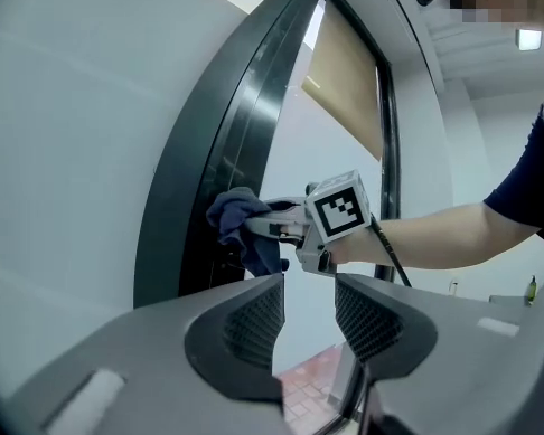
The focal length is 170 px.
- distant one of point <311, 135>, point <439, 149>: point <439, 149>
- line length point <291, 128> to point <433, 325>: 441 millimetres
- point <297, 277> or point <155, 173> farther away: point <297, 277>
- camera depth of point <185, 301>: 78 millimetres
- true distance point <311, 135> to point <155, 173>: 391 millimetres
